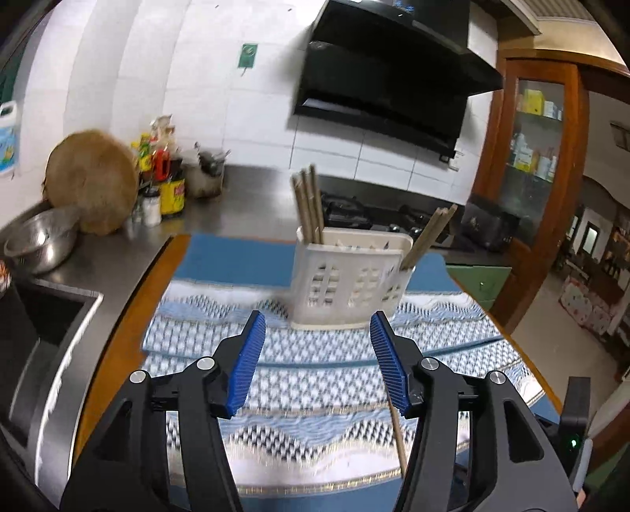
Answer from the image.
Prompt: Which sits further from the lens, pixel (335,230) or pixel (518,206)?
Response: Pixel (518,206), it's more distant.

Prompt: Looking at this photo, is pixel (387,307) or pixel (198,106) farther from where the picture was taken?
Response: My answer is pixel (198,106).

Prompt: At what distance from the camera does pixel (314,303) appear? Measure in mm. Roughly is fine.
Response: Roughly 350 mm from the viewpoint.

